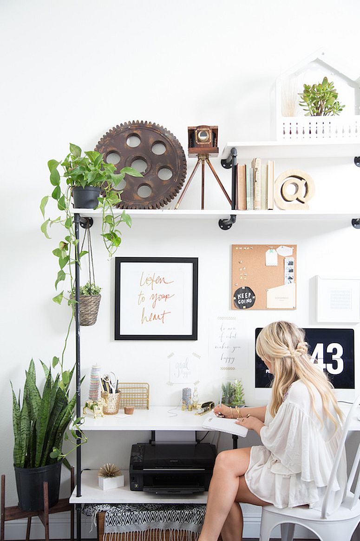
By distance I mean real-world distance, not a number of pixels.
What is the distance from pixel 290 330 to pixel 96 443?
1166mm

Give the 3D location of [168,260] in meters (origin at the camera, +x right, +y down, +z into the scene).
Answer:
(-0.06, -0.05, 2.56)

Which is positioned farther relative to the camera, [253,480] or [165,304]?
[165,304]

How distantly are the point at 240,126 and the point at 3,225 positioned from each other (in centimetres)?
129

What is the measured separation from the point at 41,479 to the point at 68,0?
2.31 m

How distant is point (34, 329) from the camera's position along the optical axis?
8.40ft

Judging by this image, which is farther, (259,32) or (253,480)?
(259,32)

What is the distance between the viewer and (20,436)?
90.8 inches

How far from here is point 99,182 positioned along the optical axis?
2.21 metres

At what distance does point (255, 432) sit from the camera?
102 inches

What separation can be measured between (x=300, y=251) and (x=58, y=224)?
1.23 meters

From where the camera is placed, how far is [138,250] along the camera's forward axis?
2.57 metres

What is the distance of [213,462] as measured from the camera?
2260 mm

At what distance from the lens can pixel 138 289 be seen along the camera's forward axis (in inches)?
101

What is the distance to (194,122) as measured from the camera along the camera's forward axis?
2574 millimetres

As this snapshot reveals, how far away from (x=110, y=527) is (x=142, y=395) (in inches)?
23.4

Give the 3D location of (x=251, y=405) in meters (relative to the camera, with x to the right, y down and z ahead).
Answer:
(0.36, 0.68, 2.56)

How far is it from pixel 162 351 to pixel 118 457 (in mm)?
579

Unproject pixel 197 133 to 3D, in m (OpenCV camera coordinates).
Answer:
(0.08, -0.62, 2.32)

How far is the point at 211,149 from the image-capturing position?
2328mm

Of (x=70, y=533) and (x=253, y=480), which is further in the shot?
(x=70, y=533)
